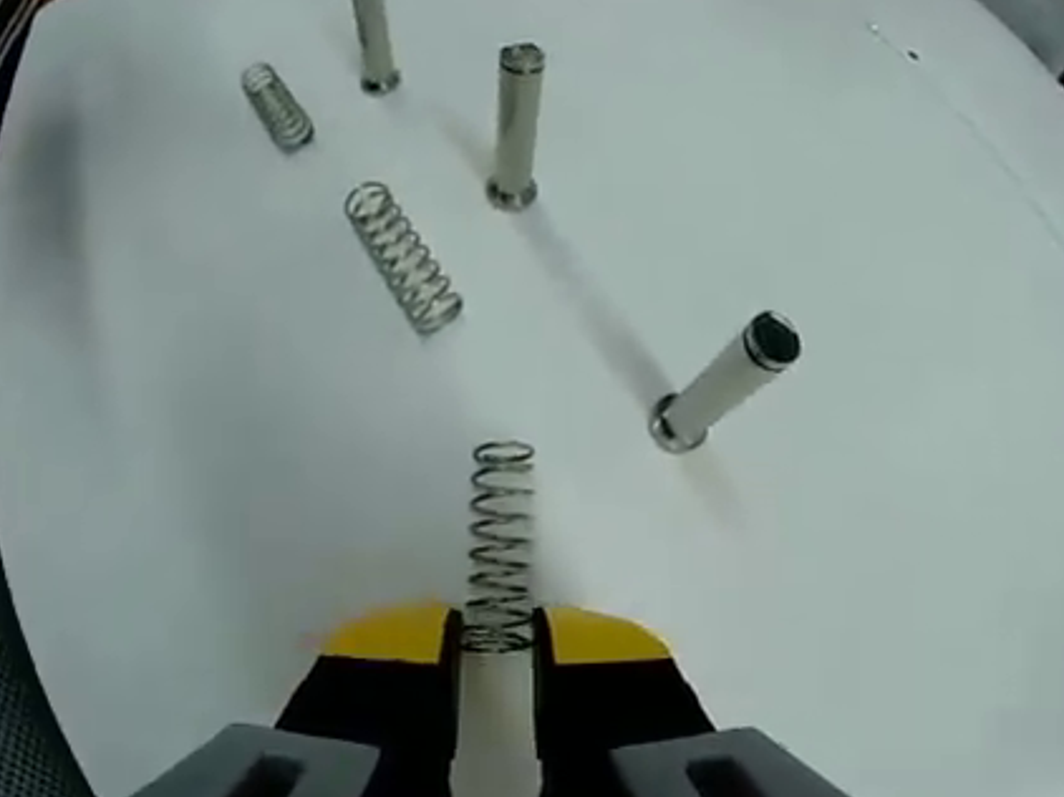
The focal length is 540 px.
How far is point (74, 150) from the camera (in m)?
0.19
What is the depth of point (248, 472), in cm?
13.6
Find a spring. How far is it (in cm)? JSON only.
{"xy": [497, 523], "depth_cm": 13.2}
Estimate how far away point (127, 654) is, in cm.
11.5
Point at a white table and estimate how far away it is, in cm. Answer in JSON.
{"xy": [861, 614], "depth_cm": 11.8}
